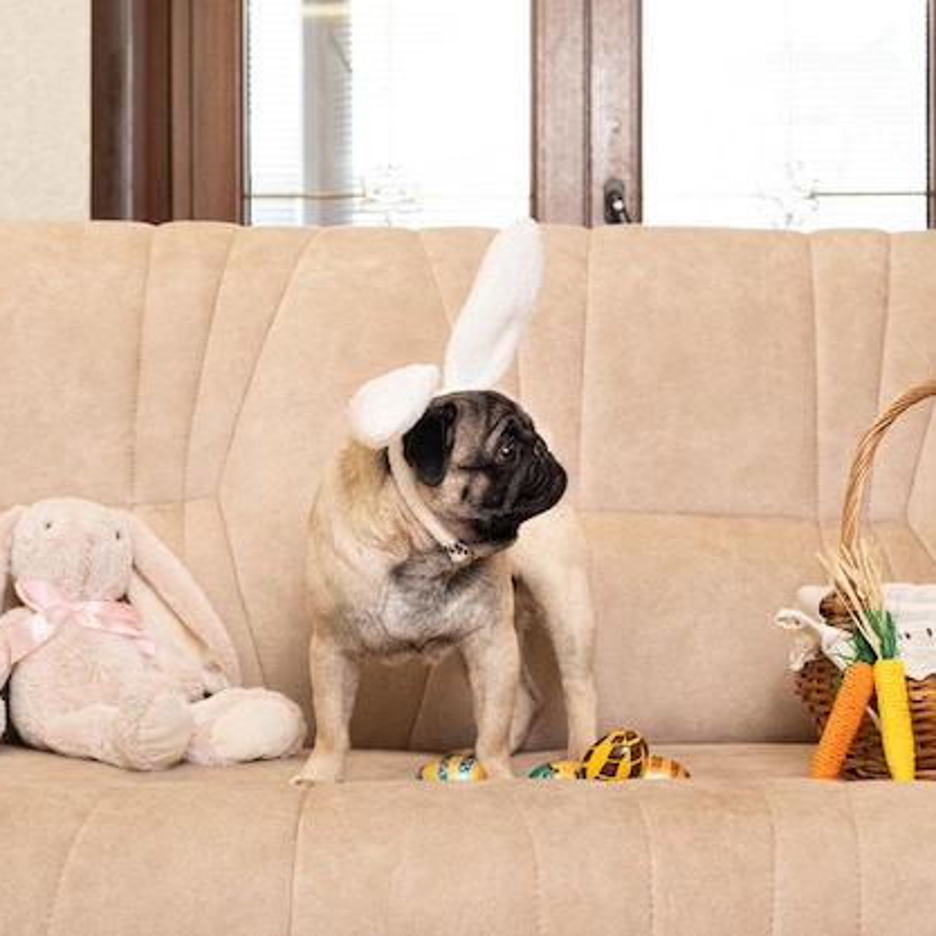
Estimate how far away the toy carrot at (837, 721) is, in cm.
154.8
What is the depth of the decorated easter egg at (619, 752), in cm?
155.0
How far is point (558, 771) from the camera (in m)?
1.606
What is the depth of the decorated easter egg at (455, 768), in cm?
161.6
